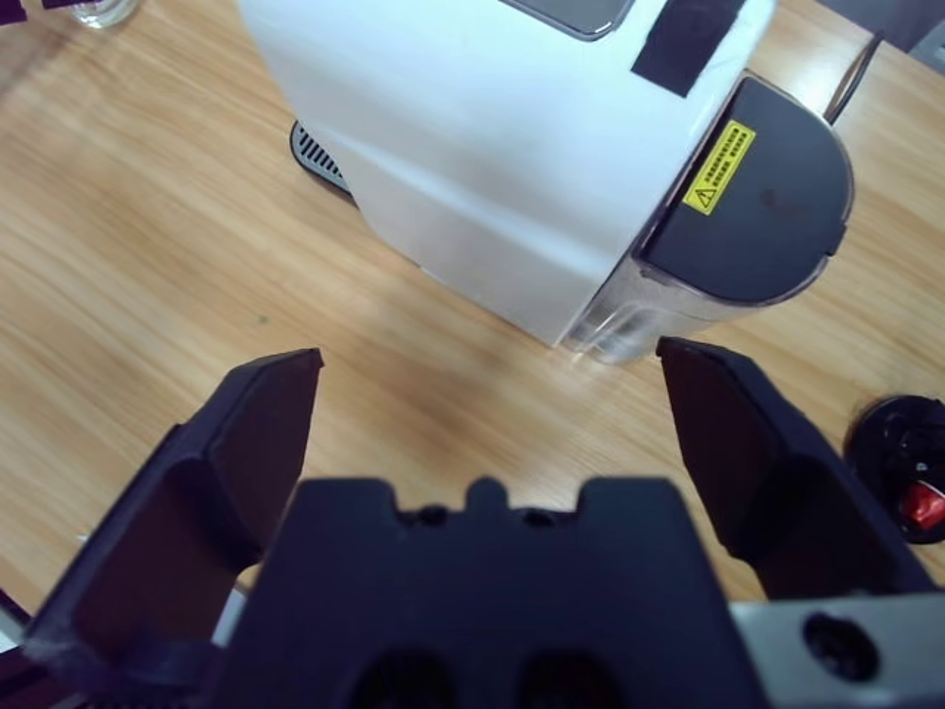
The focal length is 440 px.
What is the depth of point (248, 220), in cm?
35.8
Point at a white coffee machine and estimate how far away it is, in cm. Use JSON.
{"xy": [488, 133], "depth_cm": 16.7}
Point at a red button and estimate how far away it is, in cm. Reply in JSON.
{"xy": [925, 505], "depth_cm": 29.1}
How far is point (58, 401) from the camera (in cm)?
33.4
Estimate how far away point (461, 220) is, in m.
0.232
